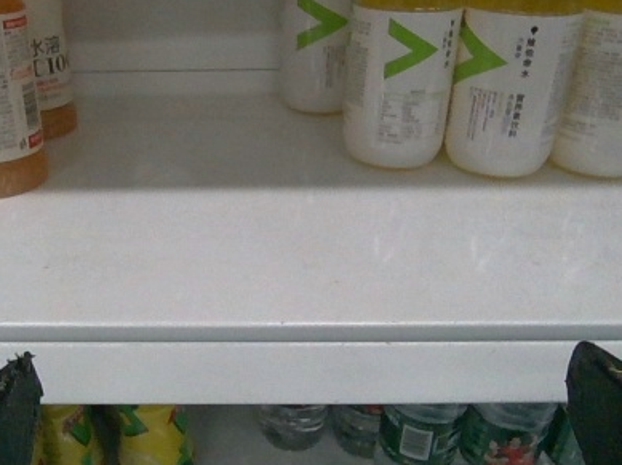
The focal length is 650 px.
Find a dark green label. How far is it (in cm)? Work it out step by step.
Position in the image: (416, 445)
Opposite edges: (380, 436), (456, 448)
Span in pixels = sqrt((456 - 380)^2 + (448 - 436)^2) = 77 px
Physical span ≈ 5.8 cm
Distance from the camera = focal length * physical span / span in pixels = 650 * 5.8 / 77 = 49.0 cm
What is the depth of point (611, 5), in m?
0.360
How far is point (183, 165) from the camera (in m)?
0.436
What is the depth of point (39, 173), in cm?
40.3
